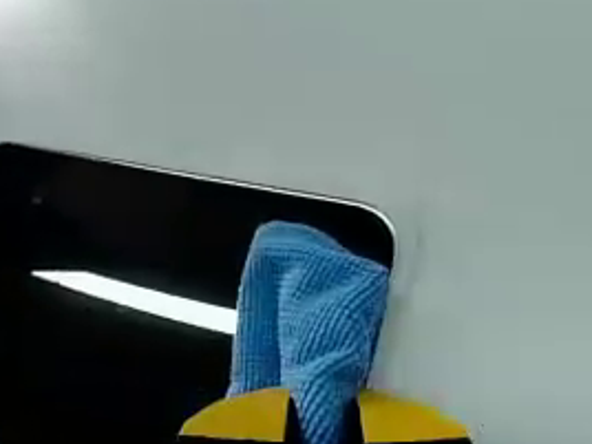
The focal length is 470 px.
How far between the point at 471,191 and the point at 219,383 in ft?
0.360

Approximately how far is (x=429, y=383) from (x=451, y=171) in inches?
3.02

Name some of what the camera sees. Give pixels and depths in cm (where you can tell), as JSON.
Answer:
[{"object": "white desk", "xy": [559, 43], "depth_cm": 18.0}, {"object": "blue cleaning cloth", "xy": [310, 323], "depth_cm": 11.3}, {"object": "mirror", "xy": [76, 332]}]

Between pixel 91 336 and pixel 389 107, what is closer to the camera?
pixel 91 336

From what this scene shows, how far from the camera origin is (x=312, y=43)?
20.9 cm

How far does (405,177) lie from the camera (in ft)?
0.550

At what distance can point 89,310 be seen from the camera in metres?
0.166

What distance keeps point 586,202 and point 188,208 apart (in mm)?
150

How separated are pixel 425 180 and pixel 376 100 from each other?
4.3cm

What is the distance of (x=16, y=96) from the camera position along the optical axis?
0.250 meters

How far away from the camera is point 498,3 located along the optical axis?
0.649 feet

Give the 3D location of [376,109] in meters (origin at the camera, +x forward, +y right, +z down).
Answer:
(0.184, 0.033, -0.046)

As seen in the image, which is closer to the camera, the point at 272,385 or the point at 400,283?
the point at 272,385

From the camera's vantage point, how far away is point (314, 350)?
0.351ft

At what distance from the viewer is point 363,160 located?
17.5 centimetres

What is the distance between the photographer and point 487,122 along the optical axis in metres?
0.170

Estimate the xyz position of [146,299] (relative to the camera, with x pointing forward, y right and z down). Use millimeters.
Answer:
(163, -54, 29)

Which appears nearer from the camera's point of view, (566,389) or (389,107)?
(566,389)
